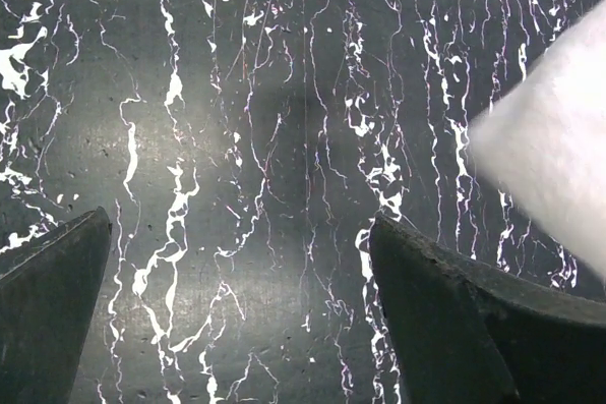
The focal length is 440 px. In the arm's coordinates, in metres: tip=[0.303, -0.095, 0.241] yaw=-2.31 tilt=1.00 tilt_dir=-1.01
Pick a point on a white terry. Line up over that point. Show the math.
White terry: pixel (576, 145)
Spot straight below the gripper: (137, 206)
Gap right in the picture ≈ 0.151 m
Gap up in the picture ≈ 0.030 m
Picture right, in the arm's axes = (cos(yaw), sin(yaw)) = (cos(-2.31), sin(-2.31)) = (-0.674, -0.739)
Picture up, in the arm's axes = (-sin(yaw), cos(yaw)) = (0.739, -0.674)
Move = gap right × picture right + gap up × picture up = 0.151 × (-0.674, -0.739) + 0.030 × (0.739, -0.674) = (-0.080, -0.132) m
New position = tip + move = (0.303, -0.095) + (-0.080, -0.132) = (0.223, -0.227) m
Distance to move = √((-0.080)² + (-0.132)²) = 0.154 m
Lined up to begin with (within 0.02 m)? 0.154 ≥ 0.02, so no
